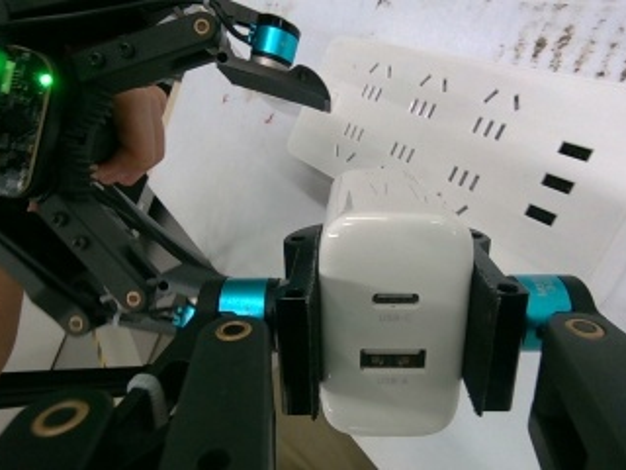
I'd like to know the width of the charger. Answer: 1.2in
The charger: how long? Answer: 2.2in
